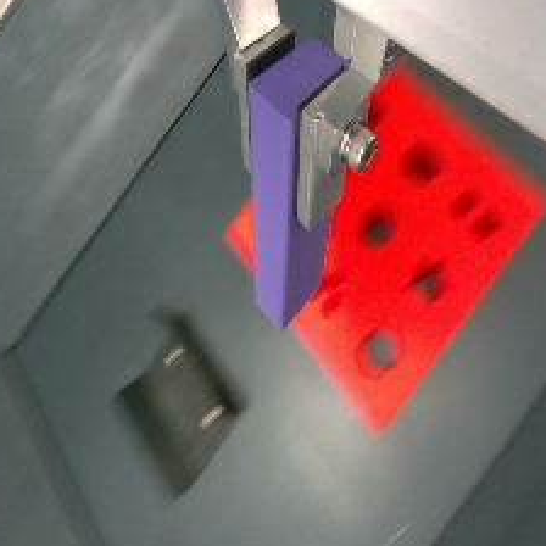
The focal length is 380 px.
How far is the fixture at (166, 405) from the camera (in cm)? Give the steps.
Physical size: about 11.4 cm
Edge pixels: (136, 423), (220, 375)
Size in pixels = sqrt((220 - 136)^2 + (423 - 375)^2) = 97 px
Depth = focal length * physical size / size in pixels = 380 * 11.4 / 97 = 44.7 cm
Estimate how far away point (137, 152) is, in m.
0.53
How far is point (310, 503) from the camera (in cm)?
41.5
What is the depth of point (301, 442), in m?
0.43
